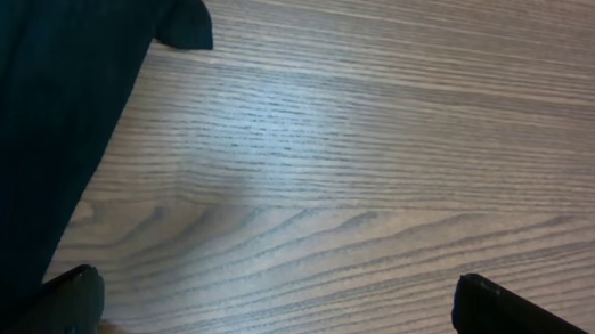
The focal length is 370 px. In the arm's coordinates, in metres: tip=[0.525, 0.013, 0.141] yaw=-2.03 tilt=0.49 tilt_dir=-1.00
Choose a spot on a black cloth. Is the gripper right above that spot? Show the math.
Black cloth: pixel (40, 19)
Spot straight below the gripper: (217, 200)
Offset right in the image: about -0.094 m
Offset up in the image: about 0.100 m
Image right, in the arm's axes = (cos(yaw), sin(yaw)) = (cos(-2.03), sin(-2.03)) = (-0.443, -0.896)
Image up, in the arm's axes = (-sin(yaw), cos(yaw)) = (0.896, -0.443)
Move = offset right * image right + offset up * image up = -0.094 * (-0.443, -0.896) + 0.100 * (0.896, -0.443) = (0.131, 0.040) m
Goal = tip + move = (0.525, 0.013) + (0.131, 0.040) = (0.656, 0.053) m
Length of the move = sqrt(0.131^2 + 0.040^2) = 0.137 m
Lined up (within 0.02 m)? 0.137 >= 0.02, so no
